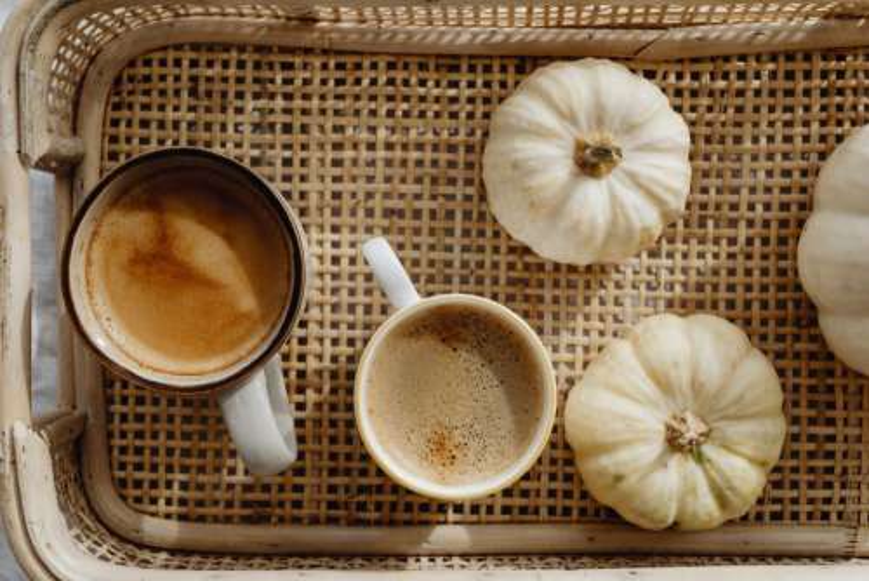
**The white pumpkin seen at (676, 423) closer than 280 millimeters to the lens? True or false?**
false

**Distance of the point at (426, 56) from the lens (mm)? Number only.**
635

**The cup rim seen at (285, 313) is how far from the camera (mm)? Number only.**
576

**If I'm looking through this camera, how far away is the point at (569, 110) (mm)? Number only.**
599

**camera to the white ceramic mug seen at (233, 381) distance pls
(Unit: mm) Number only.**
570

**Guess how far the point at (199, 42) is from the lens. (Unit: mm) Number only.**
631

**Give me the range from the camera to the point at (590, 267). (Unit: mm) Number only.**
635

